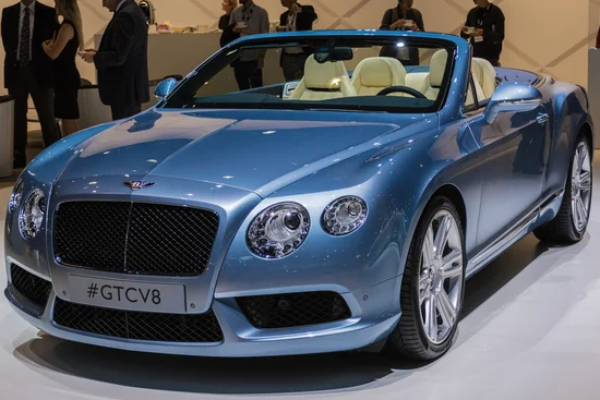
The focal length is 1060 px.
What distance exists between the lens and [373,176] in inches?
134

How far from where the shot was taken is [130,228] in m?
3.39

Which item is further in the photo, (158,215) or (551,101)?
(551,101)

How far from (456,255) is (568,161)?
1.76 m

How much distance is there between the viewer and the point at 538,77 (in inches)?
218

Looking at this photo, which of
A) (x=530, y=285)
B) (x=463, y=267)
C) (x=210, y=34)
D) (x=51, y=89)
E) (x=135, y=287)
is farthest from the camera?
(x=210, y=34)

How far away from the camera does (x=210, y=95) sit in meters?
4.74

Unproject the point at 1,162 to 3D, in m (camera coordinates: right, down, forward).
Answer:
(-2.34, -0.29, 8.27)

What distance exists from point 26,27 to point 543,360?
6.22 m

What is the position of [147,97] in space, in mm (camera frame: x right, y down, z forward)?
(-1082, -729, 7516)

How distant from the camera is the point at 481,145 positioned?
417cm

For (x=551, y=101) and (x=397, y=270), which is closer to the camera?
(x=397, y=270)

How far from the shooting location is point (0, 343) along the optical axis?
4025 millimetres

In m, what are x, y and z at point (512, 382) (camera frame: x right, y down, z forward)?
(0.71, 0.61, 3.53)

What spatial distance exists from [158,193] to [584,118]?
305cm

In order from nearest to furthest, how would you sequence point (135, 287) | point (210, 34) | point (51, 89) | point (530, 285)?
1. point (135, 287)
2. point (530, 285)
3. point (51, 89)
4. point (210, 34)

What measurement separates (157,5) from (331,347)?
37.7 feet

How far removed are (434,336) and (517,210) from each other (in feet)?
3.78

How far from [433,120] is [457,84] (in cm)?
34

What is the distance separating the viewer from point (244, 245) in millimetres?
3229

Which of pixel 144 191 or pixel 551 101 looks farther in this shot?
pixel 551 101

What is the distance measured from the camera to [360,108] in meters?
4.29

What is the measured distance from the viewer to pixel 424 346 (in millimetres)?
3634
